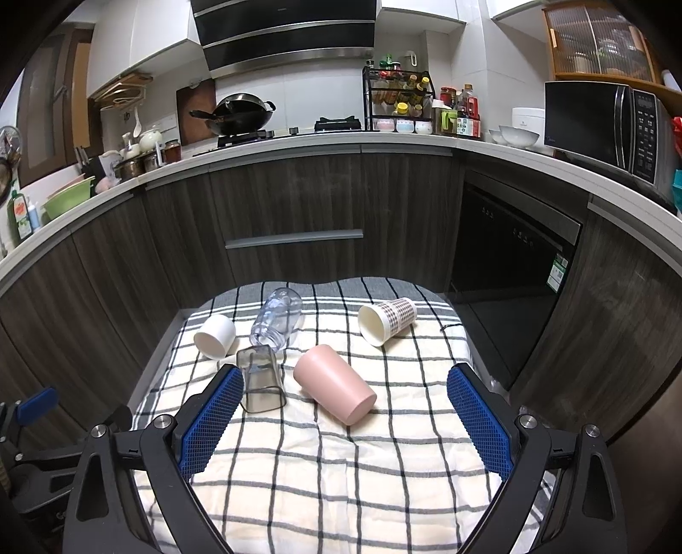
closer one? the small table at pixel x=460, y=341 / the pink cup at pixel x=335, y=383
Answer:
pink cup
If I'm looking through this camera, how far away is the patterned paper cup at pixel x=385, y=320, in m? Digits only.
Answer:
0.424
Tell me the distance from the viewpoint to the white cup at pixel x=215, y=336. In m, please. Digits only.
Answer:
0.404
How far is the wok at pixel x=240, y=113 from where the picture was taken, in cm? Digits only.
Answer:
86.7
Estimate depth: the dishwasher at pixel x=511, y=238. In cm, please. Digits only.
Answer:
64.2
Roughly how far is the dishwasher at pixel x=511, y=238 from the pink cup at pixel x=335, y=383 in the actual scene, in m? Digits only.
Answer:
0.651
